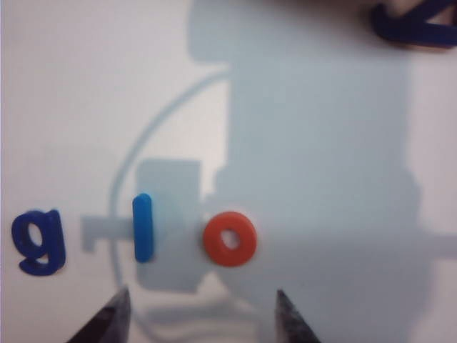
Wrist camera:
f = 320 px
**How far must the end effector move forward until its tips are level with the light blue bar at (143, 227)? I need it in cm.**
5.3 cm.

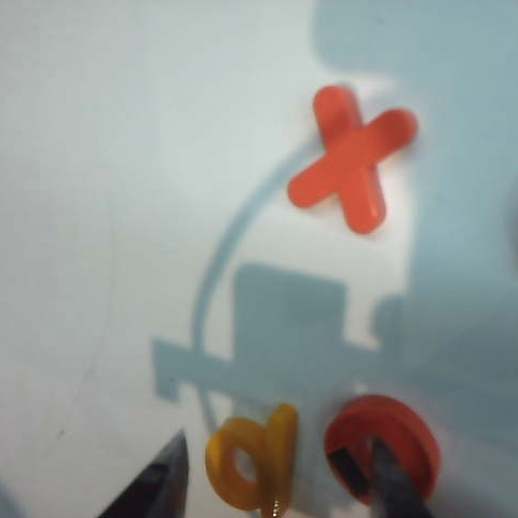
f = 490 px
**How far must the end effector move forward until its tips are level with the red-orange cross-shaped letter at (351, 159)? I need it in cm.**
2.5 cm.

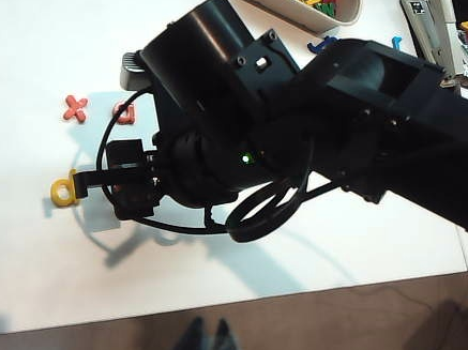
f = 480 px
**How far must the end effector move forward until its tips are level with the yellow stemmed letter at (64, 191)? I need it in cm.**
29.6 cm.

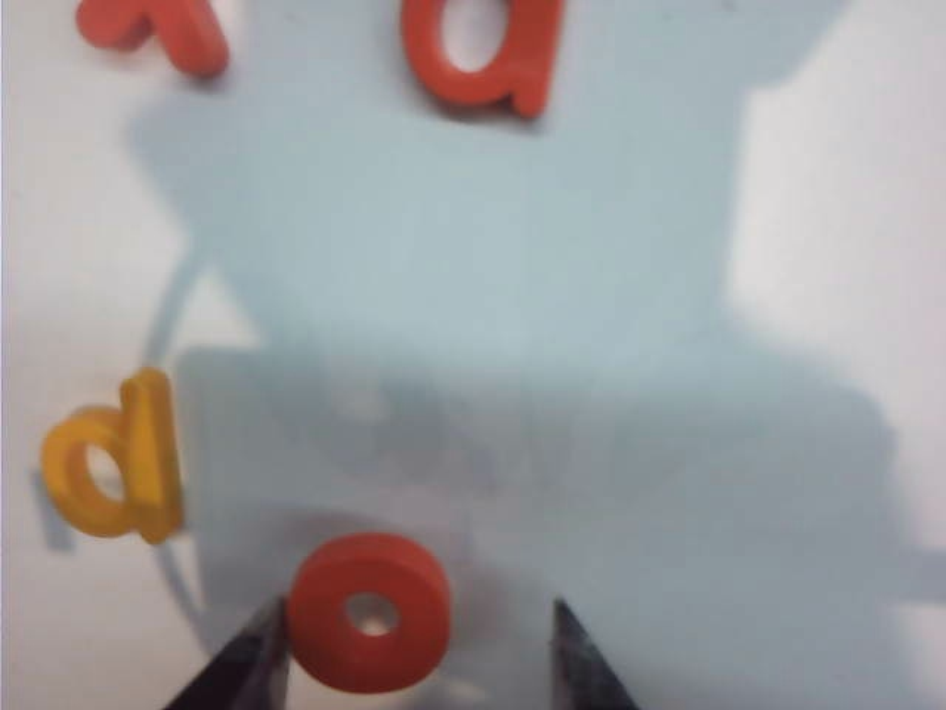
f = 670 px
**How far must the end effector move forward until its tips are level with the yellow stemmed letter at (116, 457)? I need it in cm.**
2.7 cm.

